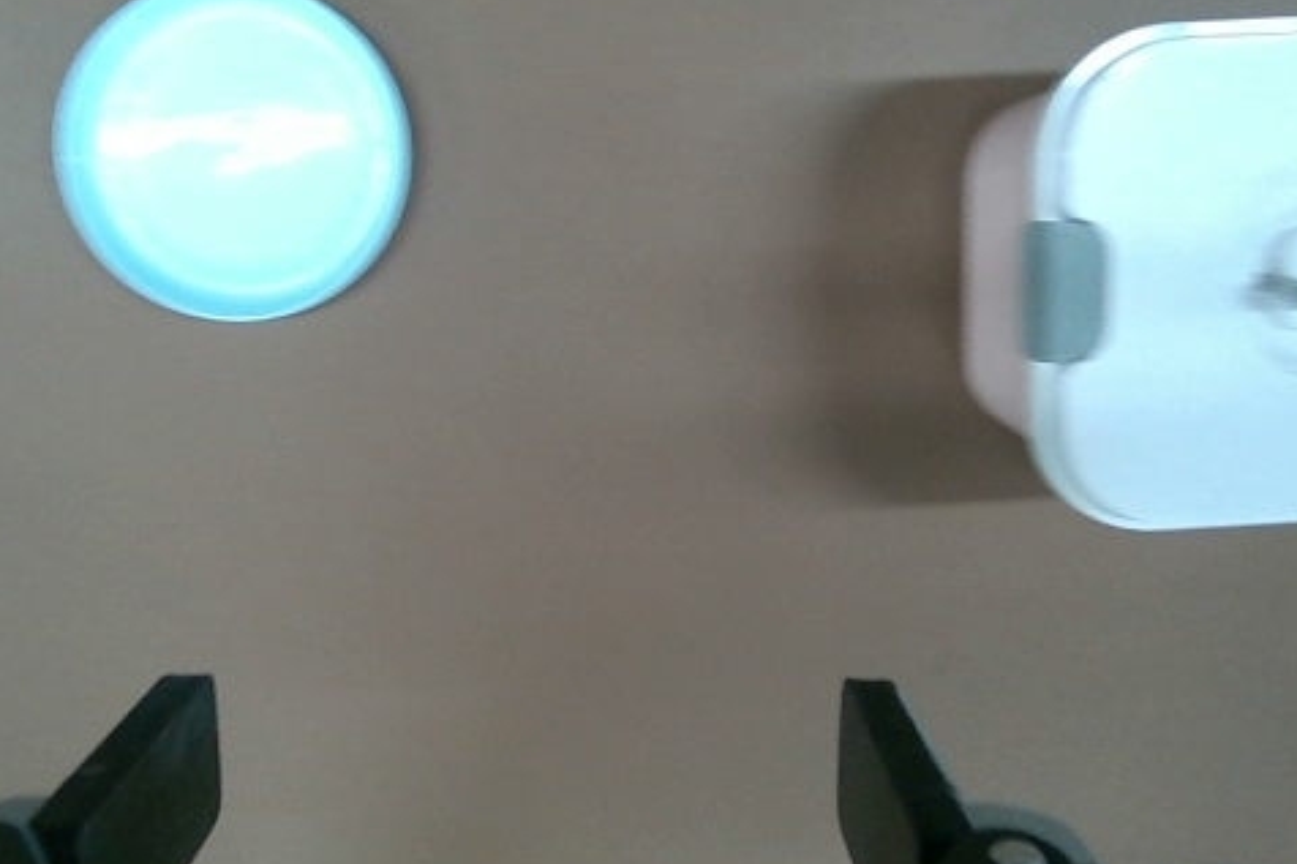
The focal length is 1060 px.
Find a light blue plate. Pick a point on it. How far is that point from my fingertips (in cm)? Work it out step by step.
Where the fingertips would meet: at (527, 738), depth ≈ 16.4 cm
Light blue plate: at (232, 124), depth ≈ 58.3 cm
Ahead = object depth − fingertip depth = 58.3 − 16.4 = 41.9 cm
Right of the fingertips ≈ -19.0 cm
Down from the fingertips ≈ -18.1 cm
Straight-line distance = √(ahead² + right² + down²) = √(41.9² + (-19.0)² + (-18.1)²) = 49.4 cm
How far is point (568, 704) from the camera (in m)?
0.654
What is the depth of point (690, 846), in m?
0.675
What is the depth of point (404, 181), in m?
0.595
